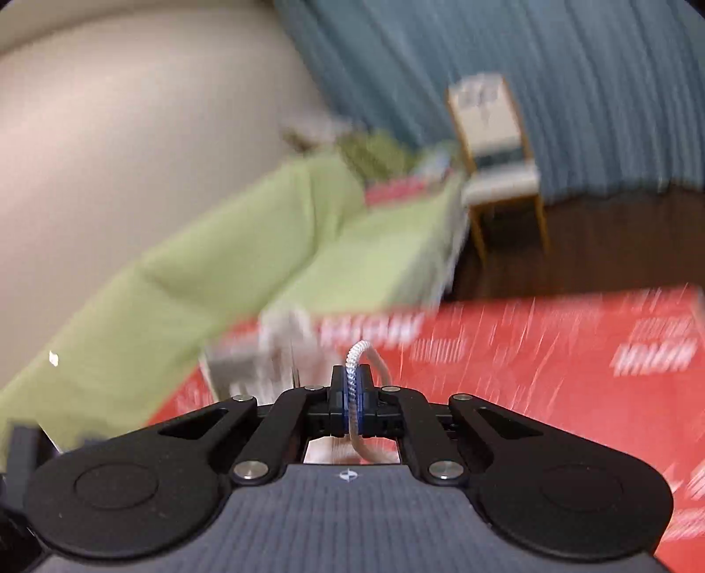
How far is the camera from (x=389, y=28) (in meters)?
1.647

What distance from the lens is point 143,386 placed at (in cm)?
91.9

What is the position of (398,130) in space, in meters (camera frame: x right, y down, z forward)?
(0.361, -1.249, 2.181)

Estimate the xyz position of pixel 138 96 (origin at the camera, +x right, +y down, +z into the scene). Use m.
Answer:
(-1.071, -1.030, 1.172)

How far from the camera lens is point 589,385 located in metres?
0.224

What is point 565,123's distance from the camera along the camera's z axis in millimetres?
1548

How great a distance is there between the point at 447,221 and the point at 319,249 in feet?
2.181

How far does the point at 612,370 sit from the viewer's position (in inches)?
8.64

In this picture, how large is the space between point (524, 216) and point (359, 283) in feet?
4.567

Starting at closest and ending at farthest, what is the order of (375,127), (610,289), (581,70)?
(610,289)
(581,70)
(375,127)

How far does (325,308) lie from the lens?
112.6 cm

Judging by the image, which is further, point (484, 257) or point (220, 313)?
point (484, 257)

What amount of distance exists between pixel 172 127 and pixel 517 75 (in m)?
2.056

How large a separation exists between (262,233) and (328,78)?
1556mm

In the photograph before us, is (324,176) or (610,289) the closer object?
(610,289)

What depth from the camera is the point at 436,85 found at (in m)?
1.806

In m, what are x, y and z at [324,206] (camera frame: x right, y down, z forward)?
(-0.131, -0.498, 1.701)

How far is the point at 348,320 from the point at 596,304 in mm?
347

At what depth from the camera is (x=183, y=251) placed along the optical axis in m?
1.118

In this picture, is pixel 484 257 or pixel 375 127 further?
pixel 375 127

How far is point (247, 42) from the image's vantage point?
1697 mm

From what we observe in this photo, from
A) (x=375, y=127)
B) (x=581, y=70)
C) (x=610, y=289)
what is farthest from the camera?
(x=375, y=127)

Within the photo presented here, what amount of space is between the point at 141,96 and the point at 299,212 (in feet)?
3.569
